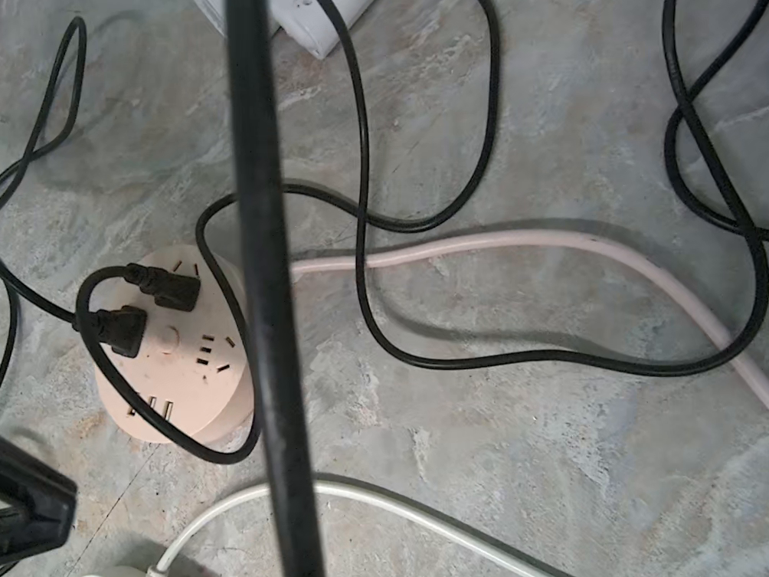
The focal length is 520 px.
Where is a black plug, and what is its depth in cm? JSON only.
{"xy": [168, 286], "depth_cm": 28.2}
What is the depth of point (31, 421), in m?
0.360
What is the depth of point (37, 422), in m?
0.357
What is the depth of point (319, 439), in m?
0.282
